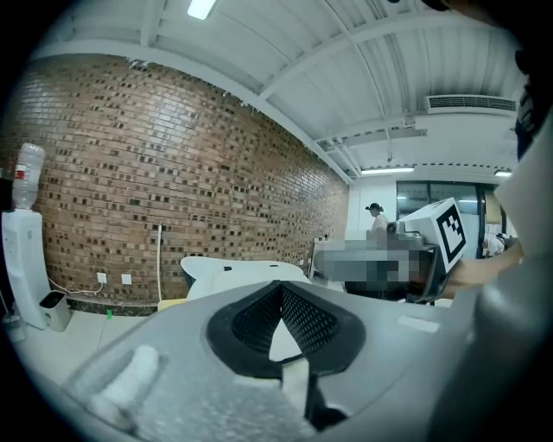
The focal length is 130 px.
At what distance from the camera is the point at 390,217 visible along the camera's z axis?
2.752 meters

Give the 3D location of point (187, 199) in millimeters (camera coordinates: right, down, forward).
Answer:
(-790, -156, 1001)

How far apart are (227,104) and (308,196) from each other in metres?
1.730

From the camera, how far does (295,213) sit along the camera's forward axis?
1976 mm

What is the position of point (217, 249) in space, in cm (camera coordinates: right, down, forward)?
(-61.1, 31.4, 121.3)

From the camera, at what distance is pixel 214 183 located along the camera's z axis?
3.774ft

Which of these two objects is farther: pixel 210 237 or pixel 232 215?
pixel 232 215

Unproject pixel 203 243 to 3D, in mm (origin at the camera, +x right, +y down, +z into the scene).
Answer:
(-707, 248, 1120)

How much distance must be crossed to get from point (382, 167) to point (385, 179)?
1.237 feet

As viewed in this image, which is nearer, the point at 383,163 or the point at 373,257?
the point at 373,257

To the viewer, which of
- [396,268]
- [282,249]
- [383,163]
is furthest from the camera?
[383,163]

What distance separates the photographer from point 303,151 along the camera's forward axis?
6.626 feet

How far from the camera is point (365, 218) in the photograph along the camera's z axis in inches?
124.41

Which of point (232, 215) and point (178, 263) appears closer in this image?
point (178, 263)

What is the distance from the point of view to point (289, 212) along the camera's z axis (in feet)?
6.130

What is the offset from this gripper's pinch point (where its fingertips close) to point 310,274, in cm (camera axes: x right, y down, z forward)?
(57.0, 98.4, 209.8)

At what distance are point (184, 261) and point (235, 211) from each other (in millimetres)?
683

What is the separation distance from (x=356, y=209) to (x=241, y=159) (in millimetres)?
3329

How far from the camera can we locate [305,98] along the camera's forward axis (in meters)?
1.485

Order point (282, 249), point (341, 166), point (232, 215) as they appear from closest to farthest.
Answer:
point (232, 215) → point (282, 249) → point (341, 166)

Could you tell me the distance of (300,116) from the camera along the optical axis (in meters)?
1.853

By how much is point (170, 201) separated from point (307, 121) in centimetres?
233.1

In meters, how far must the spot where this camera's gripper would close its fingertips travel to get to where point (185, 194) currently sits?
1.221

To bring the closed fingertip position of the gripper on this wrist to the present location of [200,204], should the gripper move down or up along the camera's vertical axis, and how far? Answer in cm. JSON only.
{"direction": "up", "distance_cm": 17.6}

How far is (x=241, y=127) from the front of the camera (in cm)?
126.0

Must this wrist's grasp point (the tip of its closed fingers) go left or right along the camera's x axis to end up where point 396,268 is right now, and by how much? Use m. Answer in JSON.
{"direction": "right", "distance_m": 0.110}

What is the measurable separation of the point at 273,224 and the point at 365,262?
1586 mm
